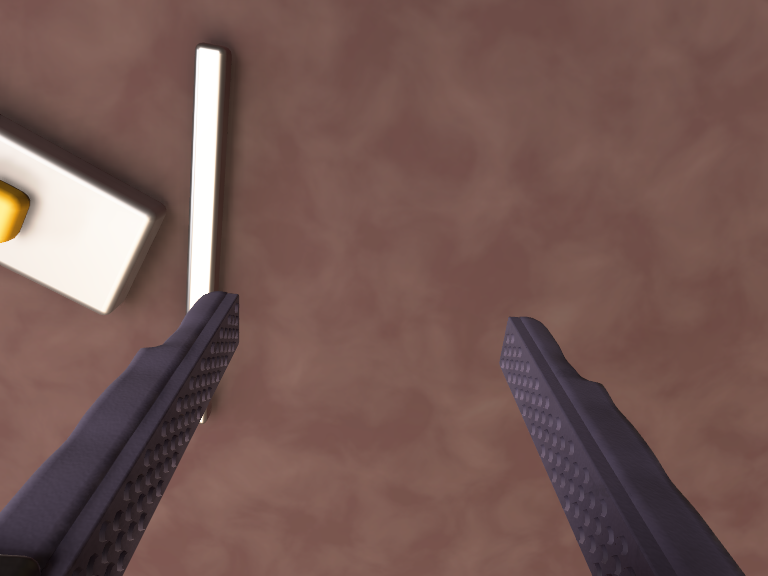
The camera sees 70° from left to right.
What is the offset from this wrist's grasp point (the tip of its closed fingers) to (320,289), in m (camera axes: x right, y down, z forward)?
(-0.034, -0.012, 0.159)

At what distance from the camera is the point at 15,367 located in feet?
1.118

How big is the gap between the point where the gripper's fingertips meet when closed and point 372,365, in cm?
18.1

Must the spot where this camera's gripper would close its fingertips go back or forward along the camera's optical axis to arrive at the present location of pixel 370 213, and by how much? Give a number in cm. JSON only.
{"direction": "forward", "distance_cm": 14.3}

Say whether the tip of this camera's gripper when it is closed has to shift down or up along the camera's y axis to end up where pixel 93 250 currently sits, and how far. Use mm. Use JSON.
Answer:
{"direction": "up", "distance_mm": 33}

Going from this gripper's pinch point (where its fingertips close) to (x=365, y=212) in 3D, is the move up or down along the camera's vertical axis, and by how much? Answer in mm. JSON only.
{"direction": "up", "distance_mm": 56}

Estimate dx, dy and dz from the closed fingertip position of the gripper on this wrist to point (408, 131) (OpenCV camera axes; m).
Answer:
(0.017, -0.097, 0.127)

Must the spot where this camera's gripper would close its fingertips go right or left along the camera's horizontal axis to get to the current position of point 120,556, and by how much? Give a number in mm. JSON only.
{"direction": "left", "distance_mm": 39}

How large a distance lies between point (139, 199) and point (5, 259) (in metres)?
0.079

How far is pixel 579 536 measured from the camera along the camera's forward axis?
0.104m

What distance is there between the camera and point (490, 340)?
34.1cm

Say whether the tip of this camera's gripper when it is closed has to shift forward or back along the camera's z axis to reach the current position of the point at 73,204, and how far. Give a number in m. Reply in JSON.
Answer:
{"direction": "forward", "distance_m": 0.114}

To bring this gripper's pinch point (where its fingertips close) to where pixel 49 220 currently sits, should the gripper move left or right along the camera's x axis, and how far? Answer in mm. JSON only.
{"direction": "left", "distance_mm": 170}

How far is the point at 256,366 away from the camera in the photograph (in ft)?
1.128

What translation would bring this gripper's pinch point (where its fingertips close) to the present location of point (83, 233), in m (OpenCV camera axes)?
(-0.154, -0.041, 0.119)

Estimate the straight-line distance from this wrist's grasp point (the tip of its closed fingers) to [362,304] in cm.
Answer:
16.3

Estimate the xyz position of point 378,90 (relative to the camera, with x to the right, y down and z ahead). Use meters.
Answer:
(-0.003, -0.104, 0.288)

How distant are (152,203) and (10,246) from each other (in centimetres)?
7.6

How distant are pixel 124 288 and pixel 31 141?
0.283 feet

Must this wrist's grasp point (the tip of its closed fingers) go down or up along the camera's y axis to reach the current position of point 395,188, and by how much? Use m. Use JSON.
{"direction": "up", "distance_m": 0.068}
